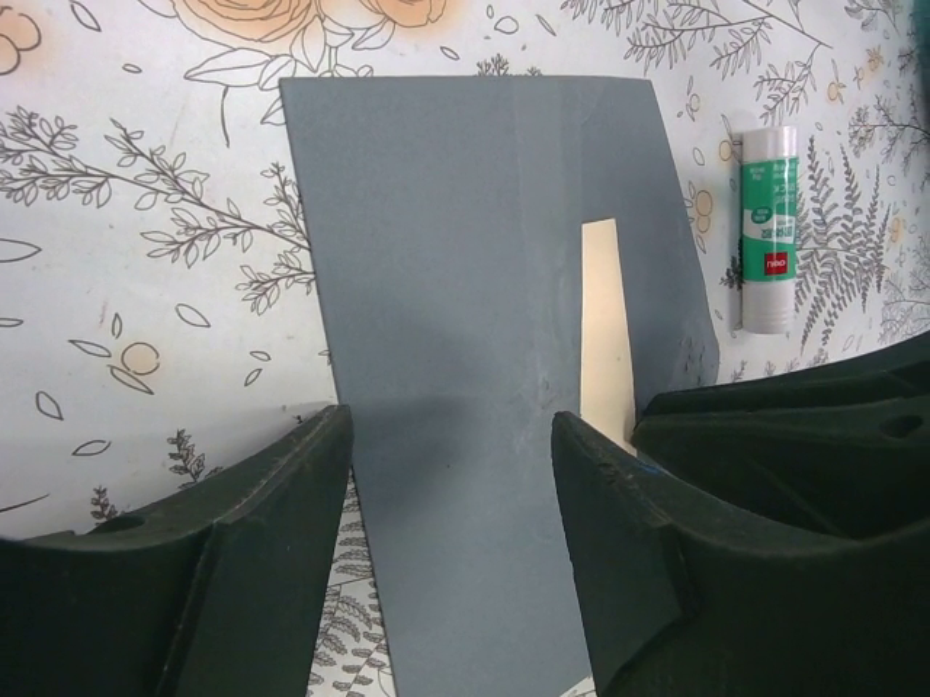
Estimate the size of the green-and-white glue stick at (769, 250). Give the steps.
Real size ≈ 8.1 cm
Opposite edges: (769, 128), (769, 333)
Size in pixels = 333 - 128 = 205 px
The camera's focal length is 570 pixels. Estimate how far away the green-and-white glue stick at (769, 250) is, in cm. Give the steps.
Distance from the camera = focal length × real size / size in pixels = 570 × 8.1 / 205 = 22.5 cm
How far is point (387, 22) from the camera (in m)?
0.143
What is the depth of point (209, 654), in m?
0.068
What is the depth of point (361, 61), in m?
0.141
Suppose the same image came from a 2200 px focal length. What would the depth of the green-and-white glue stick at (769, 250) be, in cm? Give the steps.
Distance from the camera = focal length × real size / size in pixels = 2200 × 8.1 / 205 = 86.9 cm
